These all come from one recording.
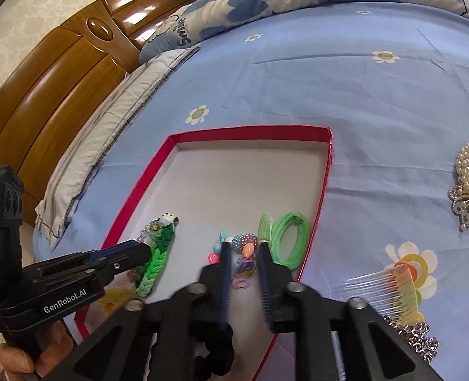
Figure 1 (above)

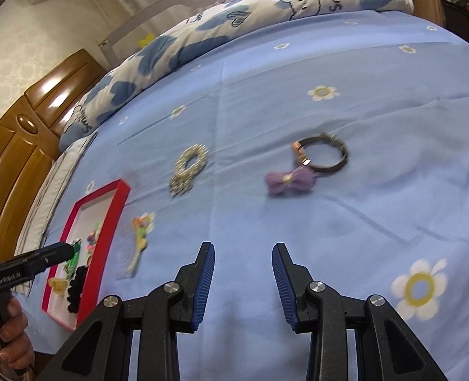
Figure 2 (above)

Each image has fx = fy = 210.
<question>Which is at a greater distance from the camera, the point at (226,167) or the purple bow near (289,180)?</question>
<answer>The point at (226,167).</answer>
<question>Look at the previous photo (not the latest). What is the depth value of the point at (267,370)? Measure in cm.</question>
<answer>10.0 centimetres.</answer>
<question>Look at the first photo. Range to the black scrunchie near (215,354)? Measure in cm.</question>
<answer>10.5 centimetres.</answer>
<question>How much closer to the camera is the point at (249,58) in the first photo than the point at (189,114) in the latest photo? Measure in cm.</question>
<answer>6.3 centimetres.</answer>
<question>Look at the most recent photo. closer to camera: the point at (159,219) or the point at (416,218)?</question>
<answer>The point at (416,218).</answer>
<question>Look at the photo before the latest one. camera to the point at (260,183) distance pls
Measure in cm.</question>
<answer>19.2 centimetres.</answer>
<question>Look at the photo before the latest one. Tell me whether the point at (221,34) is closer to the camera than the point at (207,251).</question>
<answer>No.</answer>
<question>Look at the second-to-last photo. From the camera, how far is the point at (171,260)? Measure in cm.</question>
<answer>18.7 centimetres.</answer>
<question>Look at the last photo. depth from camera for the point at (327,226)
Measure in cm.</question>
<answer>16.9 centimetres.</answer>
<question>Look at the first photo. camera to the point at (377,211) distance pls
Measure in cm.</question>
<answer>12.9 centimetres.</answer>
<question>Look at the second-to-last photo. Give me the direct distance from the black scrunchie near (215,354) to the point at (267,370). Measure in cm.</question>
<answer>3.7 centimetres.</answer>
